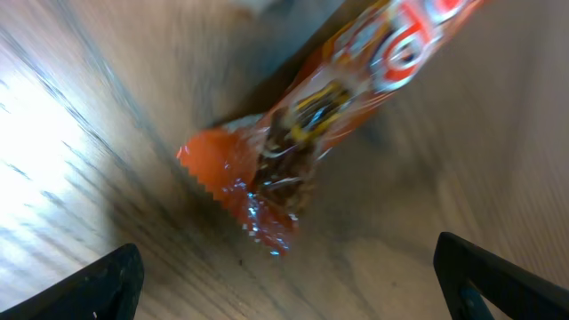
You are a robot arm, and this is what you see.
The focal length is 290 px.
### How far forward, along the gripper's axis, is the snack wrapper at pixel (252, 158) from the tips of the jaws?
Around 2.3 cm forward.

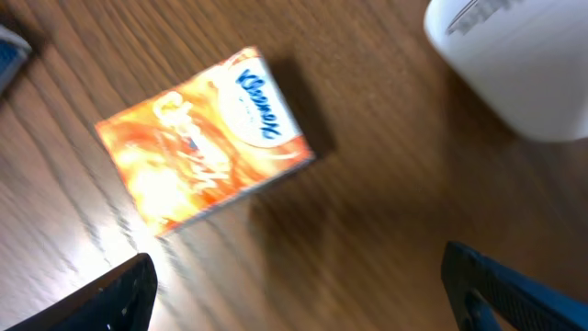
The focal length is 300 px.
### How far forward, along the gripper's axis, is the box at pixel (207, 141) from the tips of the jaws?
Around 3.5 cm forward.

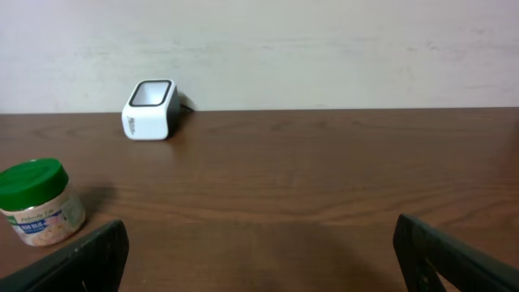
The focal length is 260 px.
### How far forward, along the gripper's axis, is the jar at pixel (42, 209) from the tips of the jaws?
Around 15.1 cm forward.

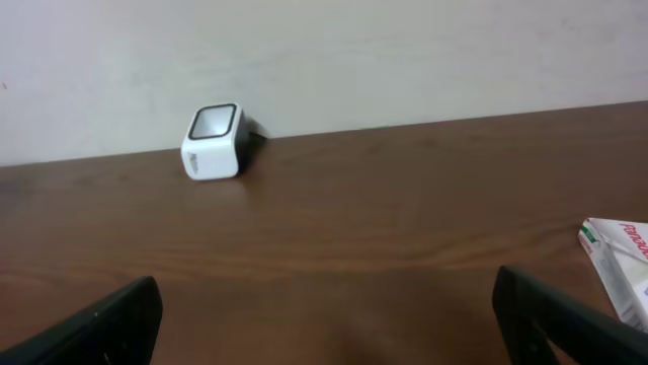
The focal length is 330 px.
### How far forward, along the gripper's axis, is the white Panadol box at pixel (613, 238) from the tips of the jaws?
Around 15.1 cm forward.

